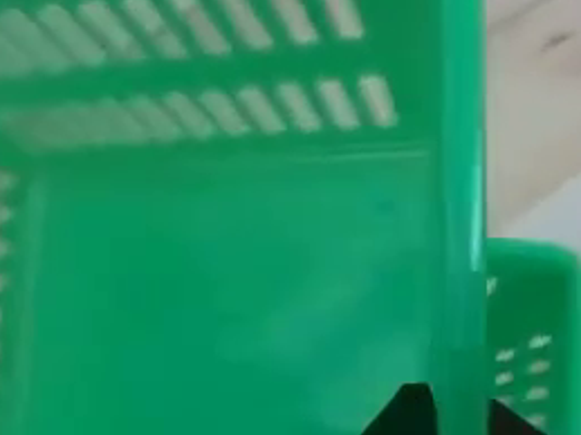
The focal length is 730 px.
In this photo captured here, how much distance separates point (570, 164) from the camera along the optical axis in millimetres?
251

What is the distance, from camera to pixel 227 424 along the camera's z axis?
162 mm

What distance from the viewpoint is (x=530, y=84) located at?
0.26m

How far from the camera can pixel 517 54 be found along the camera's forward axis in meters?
0.27

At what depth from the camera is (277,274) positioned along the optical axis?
0.552ft

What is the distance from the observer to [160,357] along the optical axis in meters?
0.17

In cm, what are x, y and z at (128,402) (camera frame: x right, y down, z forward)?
(-3.7, 4.3, 17.1)

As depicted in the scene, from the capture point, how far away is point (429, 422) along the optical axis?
86 mm

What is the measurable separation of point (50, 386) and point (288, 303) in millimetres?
62

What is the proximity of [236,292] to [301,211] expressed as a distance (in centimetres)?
2.4

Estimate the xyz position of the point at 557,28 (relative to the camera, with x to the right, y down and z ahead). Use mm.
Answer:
(101, -71, 271)

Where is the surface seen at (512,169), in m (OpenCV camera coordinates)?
(0.078, -0.017, 0.251)

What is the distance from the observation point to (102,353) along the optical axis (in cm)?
17.6

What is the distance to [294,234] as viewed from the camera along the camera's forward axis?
170 millimetres
